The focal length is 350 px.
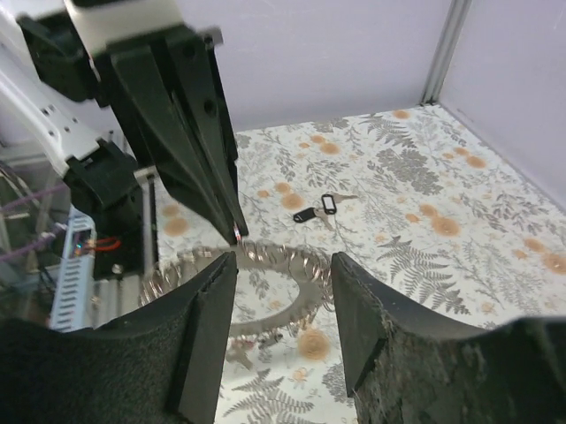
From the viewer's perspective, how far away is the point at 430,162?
70.6 cm

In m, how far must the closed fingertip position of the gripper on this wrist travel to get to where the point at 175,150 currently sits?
0.100

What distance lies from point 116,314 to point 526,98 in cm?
81.7

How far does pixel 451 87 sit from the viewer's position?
860mm

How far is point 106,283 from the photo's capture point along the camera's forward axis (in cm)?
48.9

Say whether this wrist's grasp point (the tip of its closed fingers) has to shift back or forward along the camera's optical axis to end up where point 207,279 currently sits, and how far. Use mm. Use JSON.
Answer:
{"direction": "back", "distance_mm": 39}

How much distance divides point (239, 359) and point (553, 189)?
650mm

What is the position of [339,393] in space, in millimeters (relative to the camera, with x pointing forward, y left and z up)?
(398, -61, -206)

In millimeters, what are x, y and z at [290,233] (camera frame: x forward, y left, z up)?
(564, -7, -29)

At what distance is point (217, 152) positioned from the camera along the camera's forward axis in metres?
0.210

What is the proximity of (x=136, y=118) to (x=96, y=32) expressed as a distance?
0.154 ft

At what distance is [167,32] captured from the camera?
0.192m

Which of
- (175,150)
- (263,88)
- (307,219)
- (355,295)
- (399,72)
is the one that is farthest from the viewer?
(399,72)

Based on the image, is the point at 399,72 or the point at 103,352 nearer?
the point at 103,352

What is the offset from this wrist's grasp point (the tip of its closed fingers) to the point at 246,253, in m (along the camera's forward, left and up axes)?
(0.068, 0.024, -0.005)

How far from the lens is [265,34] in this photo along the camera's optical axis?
704 millimetres

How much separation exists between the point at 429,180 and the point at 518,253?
199 millimetres

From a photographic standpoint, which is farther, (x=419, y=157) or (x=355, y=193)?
(x=419, y=157)

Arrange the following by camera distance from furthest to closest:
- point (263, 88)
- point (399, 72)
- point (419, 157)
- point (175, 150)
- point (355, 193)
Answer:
point (399, 72) → point (263, 88) → point (419, 157) → point (355, 193) → point (175, 150)

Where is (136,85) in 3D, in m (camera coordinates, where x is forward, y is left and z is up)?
(0.188, 0.082, 0.072)

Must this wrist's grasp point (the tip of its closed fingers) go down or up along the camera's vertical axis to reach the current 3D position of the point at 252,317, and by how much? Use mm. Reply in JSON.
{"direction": "down", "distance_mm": 117}

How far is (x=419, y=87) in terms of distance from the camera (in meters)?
0.909

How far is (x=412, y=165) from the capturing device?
2.286 ft

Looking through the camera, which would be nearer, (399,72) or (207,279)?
(207,279)

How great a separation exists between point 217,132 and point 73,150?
0.315 meters

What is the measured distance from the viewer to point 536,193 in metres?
0.649

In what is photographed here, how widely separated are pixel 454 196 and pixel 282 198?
317mm
